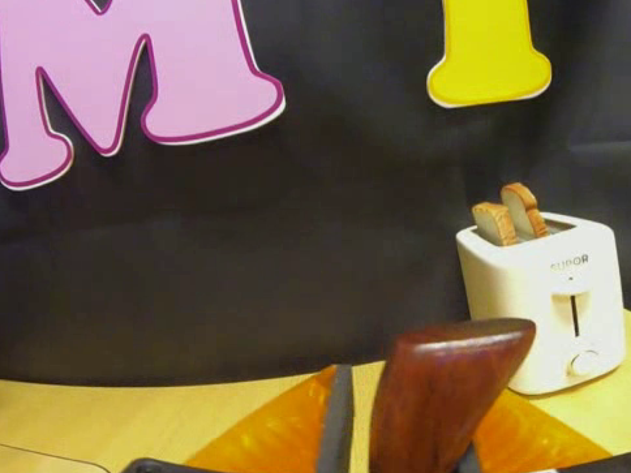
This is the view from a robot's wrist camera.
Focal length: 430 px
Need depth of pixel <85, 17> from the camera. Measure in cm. 34.7 centimetres.
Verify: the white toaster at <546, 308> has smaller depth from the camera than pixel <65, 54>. Yes.
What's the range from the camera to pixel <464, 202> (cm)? 46.6 centimetres.
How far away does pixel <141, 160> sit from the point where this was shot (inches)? 16.3 inches.
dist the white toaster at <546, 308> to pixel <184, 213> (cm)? 37.7 centimetres.
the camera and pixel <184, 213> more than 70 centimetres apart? No.
